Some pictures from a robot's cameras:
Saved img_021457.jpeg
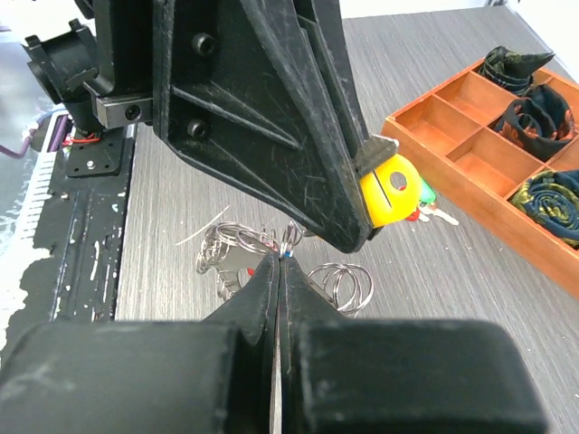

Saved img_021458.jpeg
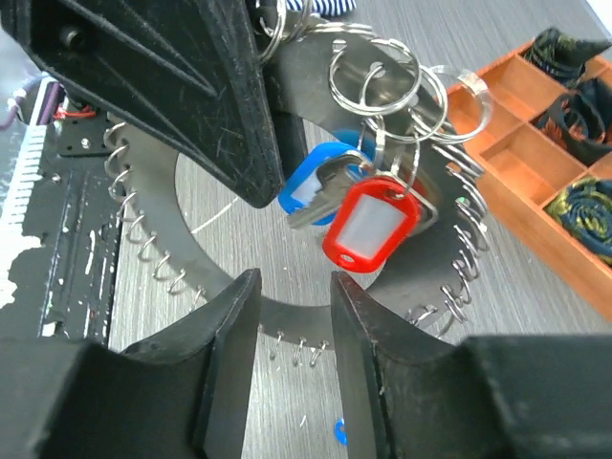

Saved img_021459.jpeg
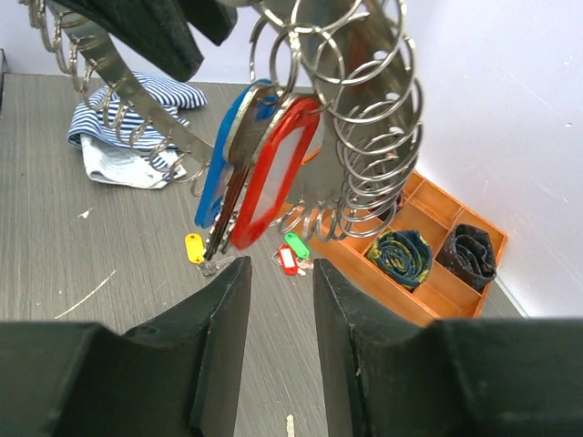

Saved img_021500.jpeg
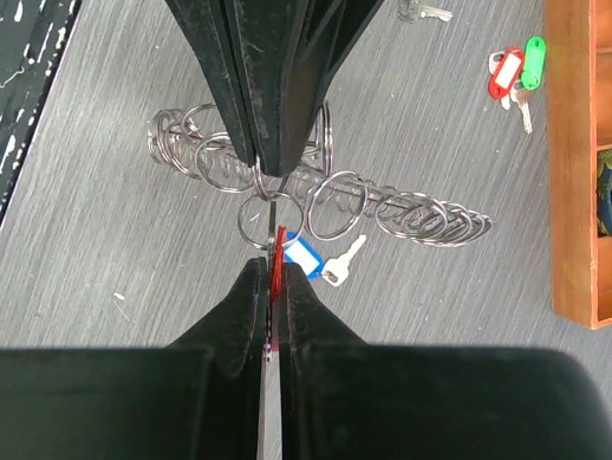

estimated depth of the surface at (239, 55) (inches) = 3.6
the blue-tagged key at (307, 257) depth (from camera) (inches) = 15.8
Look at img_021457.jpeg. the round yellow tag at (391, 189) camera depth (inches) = 4.1
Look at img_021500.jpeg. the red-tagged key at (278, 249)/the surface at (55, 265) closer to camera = red-tagged key at (278, 249)
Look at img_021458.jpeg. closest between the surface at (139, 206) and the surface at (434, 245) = surface at (434, 245)
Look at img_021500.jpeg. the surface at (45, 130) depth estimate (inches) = 12.7
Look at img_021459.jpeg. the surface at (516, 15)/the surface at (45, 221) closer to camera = surface at (45, 221)
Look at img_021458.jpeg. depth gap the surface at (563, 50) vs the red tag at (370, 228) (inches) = 13.5
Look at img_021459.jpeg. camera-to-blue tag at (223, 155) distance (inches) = 3.2
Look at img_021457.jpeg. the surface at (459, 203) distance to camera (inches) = 17.3
